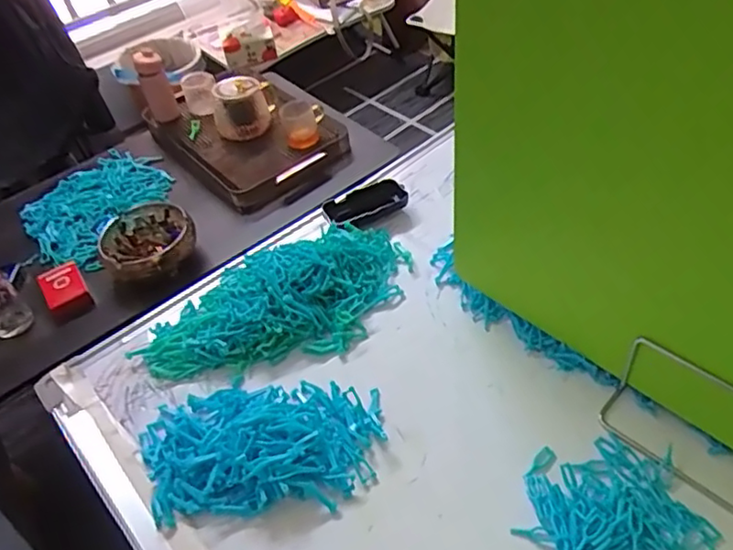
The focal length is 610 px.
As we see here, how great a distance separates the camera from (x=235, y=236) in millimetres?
1015

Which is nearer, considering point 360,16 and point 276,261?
point 276,261

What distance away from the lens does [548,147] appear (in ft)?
1.874

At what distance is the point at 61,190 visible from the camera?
1161 millimetres

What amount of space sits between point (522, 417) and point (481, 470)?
0.230 ft

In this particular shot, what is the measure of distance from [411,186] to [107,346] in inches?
16.93

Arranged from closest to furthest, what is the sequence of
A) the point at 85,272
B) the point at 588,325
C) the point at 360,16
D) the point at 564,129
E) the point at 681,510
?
the point at 681,510 → the point at 564,129 → the point at 588,325 → the point at 85,272 → the point at 360,16

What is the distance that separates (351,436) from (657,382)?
0.281m

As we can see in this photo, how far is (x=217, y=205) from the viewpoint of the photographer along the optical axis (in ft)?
3.580

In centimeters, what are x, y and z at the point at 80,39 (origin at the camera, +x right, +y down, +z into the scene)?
(-96.6, -79.4, 209.6)

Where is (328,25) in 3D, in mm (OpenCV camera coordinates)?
(-111, -736, 1801)

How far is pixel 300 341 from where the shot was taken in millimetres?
656

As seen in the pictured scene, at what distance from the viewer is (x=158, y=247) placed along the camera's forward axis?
0.930 meters

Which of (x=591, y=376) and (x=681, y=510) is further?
(x=591, y=376)

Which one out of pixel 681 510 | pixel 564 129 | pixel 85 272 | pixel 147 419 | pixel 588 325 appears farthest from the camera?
pixel 85 272

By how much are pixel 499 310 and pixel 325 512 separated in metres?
0.275

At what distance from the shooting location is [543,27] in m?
0.494

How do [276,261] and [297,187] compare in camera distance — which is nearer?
[276,261]

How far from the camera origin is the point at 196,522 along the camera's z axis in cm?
53.4

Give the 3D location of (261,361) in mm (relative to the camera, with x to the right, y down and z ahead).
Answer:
(-111, 92, 651)

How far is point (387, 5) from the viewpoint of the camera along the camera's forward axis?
1848 millimetres

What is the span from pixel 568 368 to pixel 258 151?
0.686 metres

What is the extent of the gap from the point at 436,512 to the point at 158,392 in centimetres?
31.5
